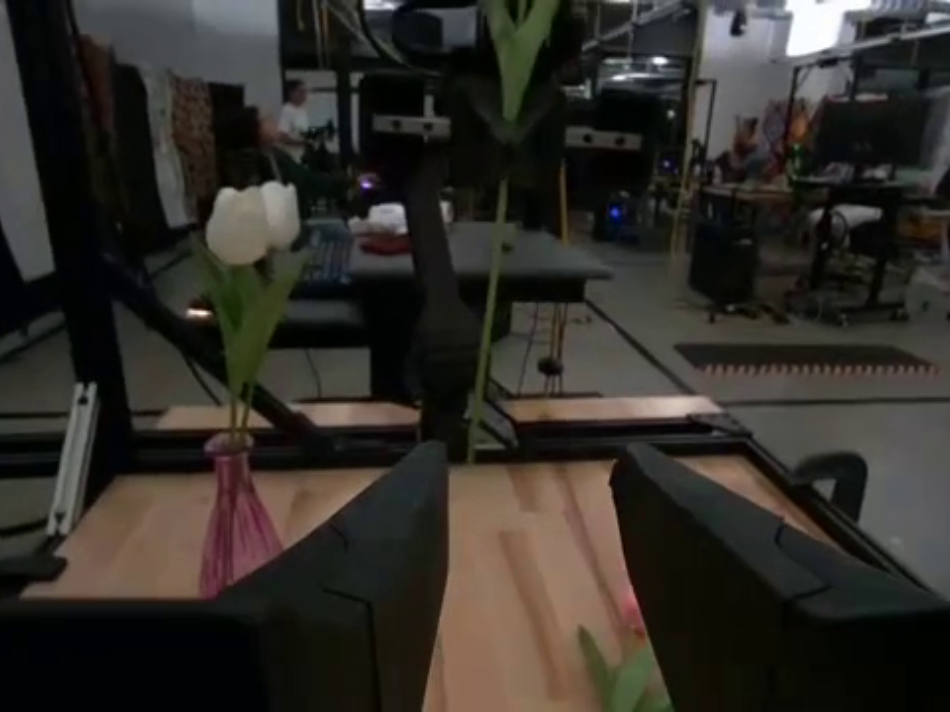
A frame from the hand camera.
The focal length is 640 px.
Q1. In which lateral direction, left or right, does the leaf seen at x=596, y=663 sit relative to the gripper? Use a full sentence.
A1. Horizontally, the leaf seen at x=596, y=663 is offset from the gripper to the right.

Q2. Relative to the gripper, how far over to the left or right is the pink vase seen at x=240, y=544? [mm] Use a full sentence.
A2. The TCP must translate sideways to align with the pink vase seen at x=240, y=544, by 184 millimeters to the left.

Q3. how far from the stem seen at x=503, y=186 are the gripper tips right now
[mm] Reply in plain English.
A3. Straight-line range from the fingertips to the stem seen at x=503, y=186: 297 millimeters.

Q4. In the eye-in-hand camera, how far vertically is the leaf seen at x=596, y=663 from the gripper's approach line? [mm] Use a full sentence.
A4. For the arm to point straight at the leaf seen at x=596, y=663, its up/down shift in the gripper's own frame is 307 millimeters down.

Q5. How far should the end effector advance along its axis to be level with the leaf seen at x=596, y=663? [mm] Use a full sentence.
A5. The gripper's remaining advance to be level with the leaf seen at x=596, y=663 is 253 millimeters.

Q6. How far must the end effector move forward until its tips are level with the pink vase seen at x=240, y=544? [mm] Use a full sentence.
A6. In the pointing direction, the distance still to close between the jaws and the pink vase seen at x=240, y=544 is 294 millimeters.

